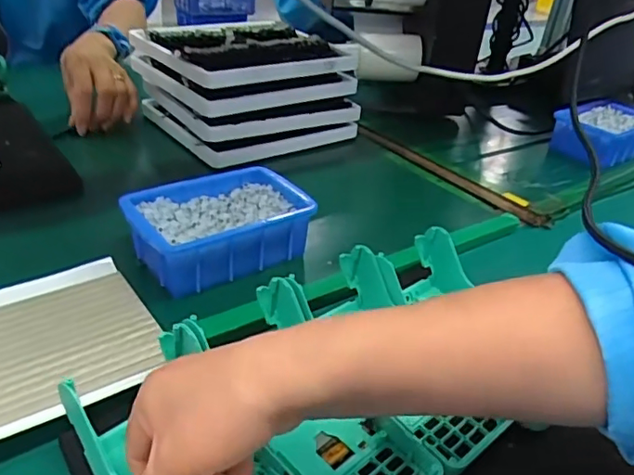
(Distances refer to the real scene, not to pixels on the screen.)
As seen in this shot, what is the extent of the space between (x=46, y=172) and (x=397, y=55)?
0.527m

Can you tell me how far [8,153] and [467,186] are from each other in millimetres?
527

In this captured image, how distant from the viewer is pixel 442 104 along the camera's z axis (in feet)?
3.030

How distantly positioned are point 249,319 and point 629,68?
71.9 cm

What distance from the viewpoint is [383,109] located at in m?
0.826

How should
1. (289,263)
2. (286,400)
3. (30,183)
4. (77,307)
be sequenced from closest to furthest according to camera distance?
(286,400), (77,307), (289,263), (30,183)

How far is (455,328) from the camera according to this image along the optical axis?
258 millimetres

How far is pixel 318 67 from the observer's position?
67.0 centimetres

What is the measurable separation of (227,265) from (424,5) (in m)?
0.594

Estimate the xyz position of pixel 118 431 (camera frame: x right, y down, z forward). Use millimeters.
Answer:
(-115, 113, 322)

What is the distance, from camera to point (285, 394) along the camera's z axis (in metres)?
0.251

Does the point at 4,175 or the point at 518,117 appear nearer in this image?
the point at 4,175

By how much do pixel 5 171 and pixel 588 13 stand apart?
745 mm

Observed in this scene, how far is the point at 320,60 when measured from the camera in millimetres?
674

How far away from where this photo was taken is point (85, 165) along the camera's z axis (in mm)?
625

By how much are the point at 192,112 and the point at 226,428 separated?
46.3 centimetres

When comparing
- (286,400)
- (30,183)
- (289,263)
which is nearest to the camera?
(286,400)

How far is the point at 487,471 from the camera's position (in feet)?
1.093

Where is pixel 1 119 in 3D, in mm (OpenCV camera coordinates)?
(-398, -149, 698)

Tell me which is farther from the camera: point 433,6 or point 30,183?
point 433,6

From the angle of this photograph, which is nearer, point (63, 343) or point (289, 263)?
point (63, 343)

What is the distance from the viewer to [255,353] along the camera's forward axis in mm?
262

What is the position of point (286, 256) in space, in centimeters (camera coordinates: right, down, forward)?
(-2.7, 1.7, 48.8)
